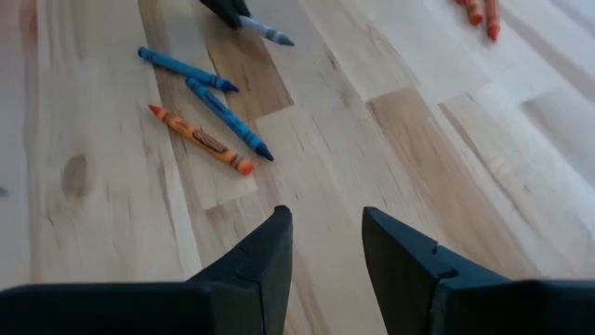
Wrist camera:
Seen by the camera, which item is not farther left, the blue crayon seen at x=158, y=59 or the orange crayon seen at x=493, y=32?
The orange crayon
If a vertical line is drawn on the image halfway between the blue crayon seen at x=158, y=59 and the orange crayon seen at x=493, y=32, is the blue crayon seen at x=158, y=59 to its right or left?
Left
